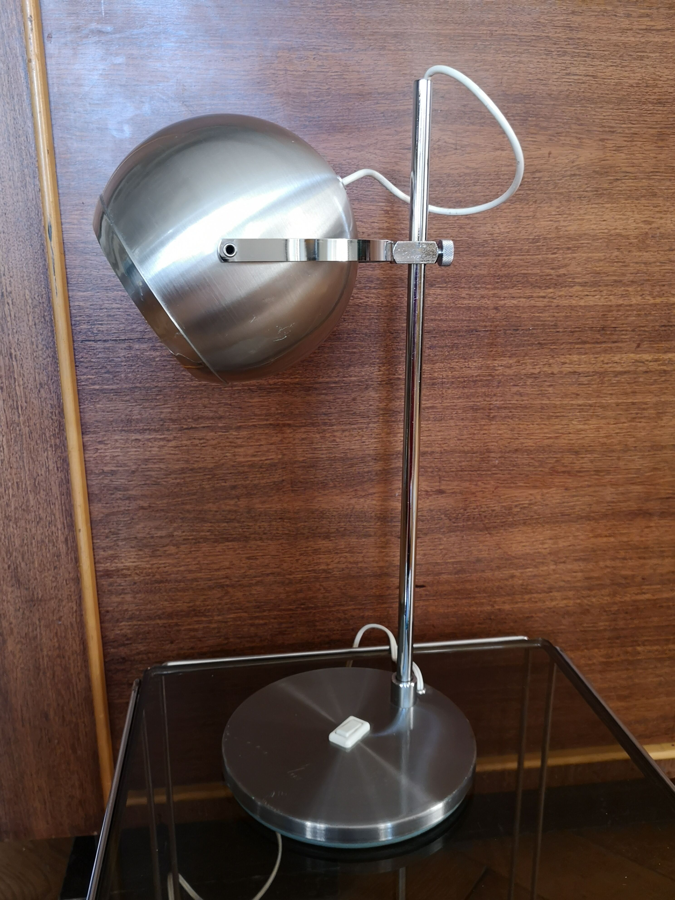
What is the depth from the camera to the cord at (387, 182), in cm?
49.8
